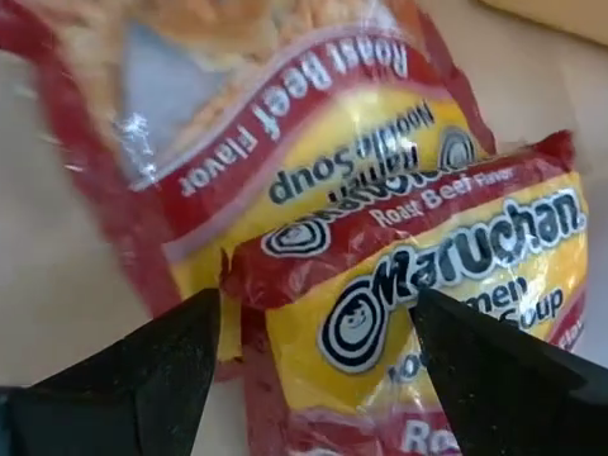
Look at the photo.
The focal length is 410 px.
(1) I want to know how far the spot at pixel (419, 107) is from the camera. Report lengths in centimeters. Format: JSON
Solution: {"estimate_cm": 15.1}
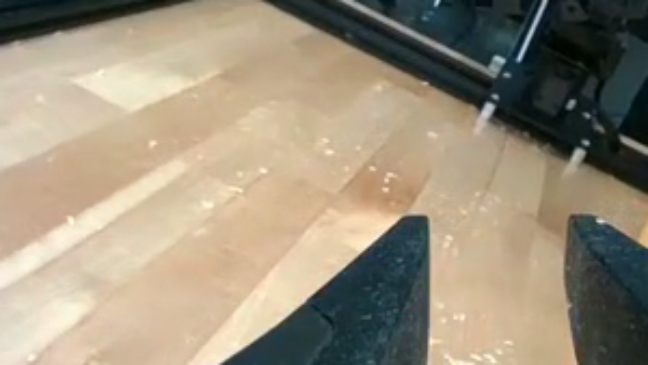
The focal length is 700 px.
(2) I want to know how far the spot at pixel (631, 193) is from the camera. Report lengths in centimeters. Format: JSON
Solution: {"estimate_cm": 69.6}
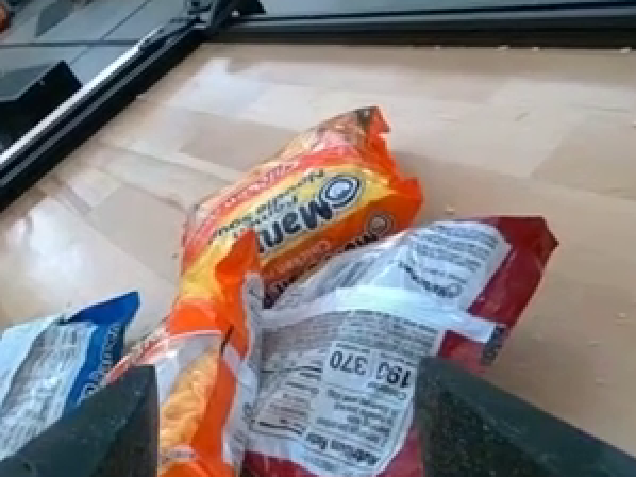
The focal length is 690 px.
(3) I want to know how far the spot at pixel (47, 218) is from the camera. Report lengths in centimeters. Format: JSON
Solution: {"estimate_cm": 60.1}
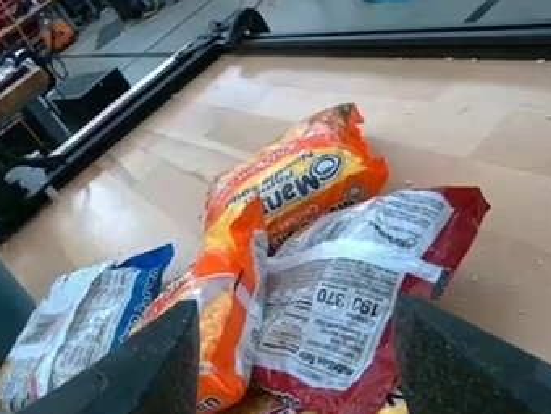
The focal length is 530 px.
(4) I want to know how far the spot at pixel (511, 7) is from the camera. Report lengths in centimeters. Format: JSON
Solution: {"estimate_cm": 227.2}
